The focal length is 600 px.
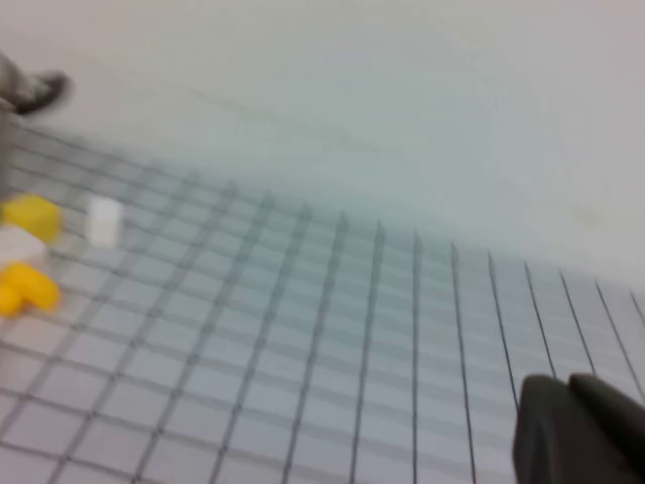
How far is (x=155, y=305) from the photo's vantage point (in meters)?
0.497

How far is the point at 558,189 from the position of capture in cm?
66.5

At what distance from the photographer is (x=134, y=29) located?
63.7cm

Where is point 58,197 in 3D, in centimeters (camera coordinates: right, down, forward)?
(-23.9, -4.9, 57.5)

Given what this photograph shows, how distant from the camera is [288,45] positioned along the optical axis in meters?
0.619

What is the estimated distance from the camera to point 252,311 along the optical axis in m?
0.523

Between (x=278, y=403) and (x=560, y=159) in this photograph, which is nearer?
(x=278, y=403)

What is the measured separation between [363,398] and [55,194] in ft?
1.124

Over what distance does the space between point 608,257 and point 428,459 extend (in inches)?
15.15

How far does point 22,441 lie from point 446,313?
38.5cm

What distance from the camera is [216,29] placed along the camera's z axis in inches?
24.48

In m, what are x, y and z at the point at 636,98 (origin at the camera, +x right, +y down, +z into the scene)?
(0.316, -0.148, 0.599)

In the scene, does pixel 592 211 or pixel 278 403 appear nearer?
pixel 278 403

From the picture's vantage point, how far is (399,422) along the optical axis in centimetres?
48.1

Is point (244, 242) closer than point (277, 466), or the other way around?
point (277, 466)

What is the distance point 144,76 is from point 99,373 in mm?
363

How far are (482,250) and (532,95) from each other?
18.4 cm

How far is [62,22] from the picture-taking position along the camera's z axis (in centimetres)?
64.6

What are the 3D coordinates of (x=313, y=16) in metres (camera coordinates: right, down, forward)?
(0.000, -0.228, 0.599)

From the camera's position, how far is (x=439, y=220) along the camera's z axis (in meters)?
0.710

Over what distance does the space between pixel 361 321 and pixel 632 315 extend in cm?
34.0
